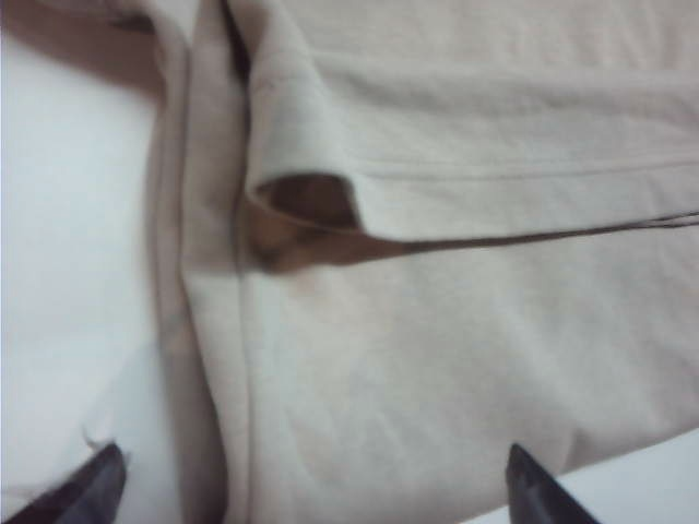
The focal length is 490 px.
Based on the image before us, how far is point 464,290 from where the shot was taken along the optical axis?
0.535ft

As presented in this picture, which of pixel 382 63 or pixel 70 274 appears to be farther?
pixel 382 63

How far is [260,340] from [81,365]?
0.044 m

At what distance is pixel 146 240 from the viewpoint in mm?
130

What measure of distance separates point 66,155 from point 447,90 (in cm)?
11.1

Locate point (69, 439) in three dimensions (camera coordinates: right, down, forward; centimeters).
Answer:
(-7.1, 4.3, 12.1)

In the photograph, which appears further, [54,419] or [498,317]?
[498,317]

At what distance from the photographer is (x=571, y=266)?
0.593 ft

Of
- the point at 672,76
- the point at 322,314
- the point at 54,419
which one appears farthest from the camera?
the point at 672,76

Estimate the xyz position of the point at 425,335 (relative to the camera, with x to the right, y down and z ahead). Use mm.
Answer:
(21, 23, 157)

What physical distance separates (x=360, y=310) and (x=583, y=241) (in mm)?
92

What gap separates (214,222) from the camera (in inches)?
5.28

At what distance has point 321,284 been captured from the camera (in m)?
0.147

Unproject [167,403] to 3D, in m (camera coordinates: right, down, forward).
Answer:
(-0.050, 0.037, 0.130)

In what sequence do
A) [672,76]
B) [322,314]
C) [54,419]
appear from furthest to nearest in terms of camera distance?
[672,76] > [322,314] > [54,419]

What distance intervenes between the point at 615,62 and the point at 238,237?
0.156 m

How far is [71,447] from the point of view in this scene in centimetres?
12.1

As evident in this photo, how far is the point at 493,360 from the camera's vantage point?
16.7 cm

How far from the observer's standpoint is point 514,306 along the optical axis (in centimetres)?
17.0

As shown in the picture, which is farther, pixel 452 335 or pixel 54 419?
pixel 452 335

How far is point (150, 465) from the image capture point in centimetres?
12.8

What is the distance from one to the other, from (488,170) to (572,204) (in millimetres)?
38

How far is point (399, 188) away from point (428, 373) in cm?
5.9
